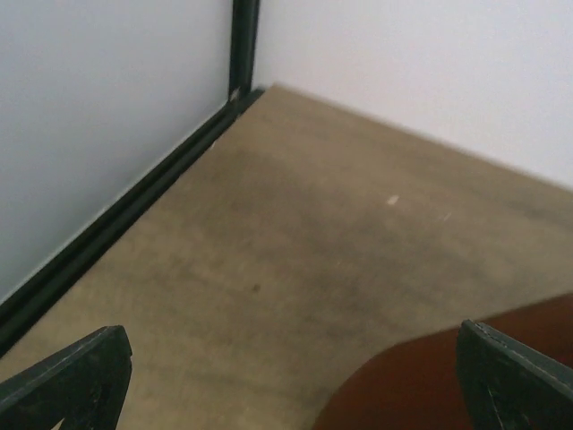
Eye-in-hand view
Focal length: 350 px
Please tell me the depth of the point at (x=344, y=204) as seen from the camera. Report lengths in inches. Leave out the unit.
14.8
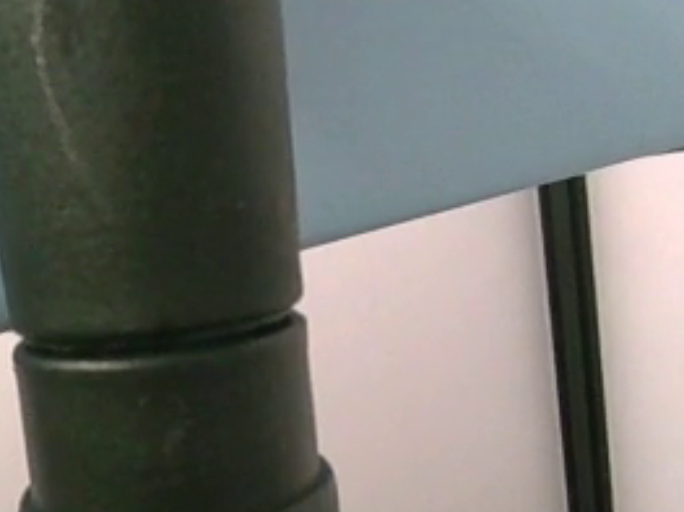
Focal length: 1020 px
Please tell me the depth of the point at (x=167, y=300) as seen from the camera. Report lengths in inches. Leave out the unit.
2.5
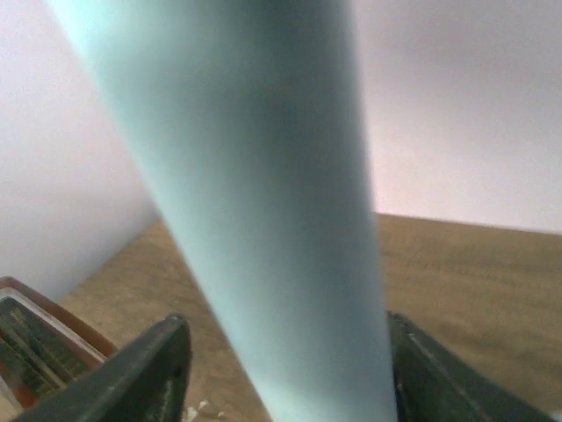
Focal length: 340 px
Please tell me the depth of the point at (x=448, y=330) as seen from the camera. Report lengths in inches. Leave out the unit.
14.2
